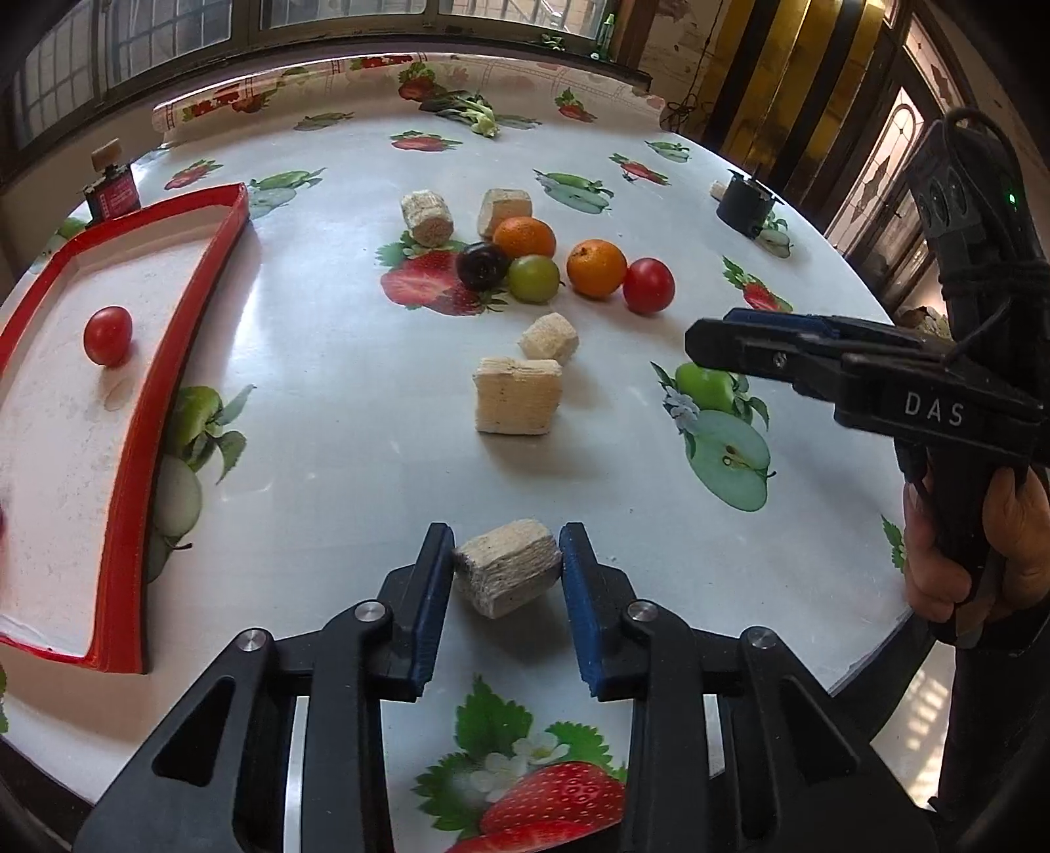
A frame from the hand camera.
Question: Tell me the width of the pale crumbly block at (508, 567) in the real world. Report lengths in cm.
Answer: Approximately 3.1 centimetres.

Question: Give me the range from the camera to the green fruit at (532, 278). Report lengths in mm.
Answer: Estimated at 199 millimetres.

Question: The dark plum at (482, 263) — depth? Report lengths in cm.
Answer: 19.8 centimetres.

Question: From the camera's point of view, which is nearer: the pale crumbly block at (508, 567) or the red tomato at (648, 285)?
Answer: Should be the pale crumbly block.

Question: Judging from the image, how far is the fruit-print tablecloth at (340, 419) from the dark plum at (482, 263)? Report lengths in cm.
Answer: About 10.8 centimetres, straight-line.

